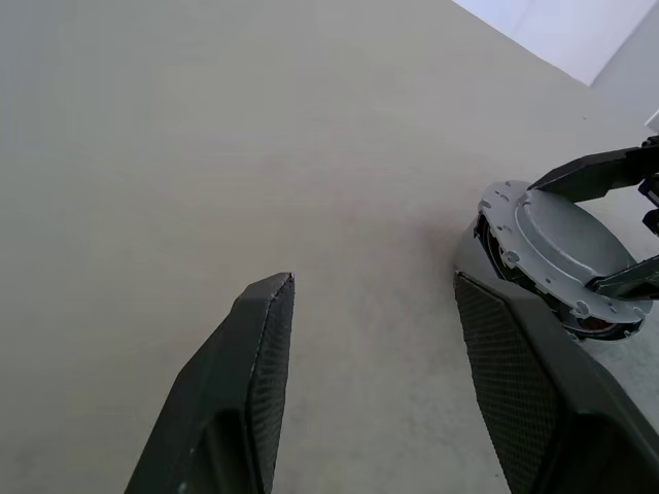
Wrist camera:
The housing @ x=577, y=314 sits 18 centimeters from the camera.
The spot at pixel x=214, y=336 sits 7 centimeters from the camera.
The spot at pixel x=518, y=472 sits 7 centimeters from the camera.
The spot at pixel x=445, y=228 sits 25 centimeters from the camera.
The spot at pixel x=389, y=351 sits 18 centimeters from the camera.
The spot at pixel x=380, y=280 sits 21 centimeters from the camera.
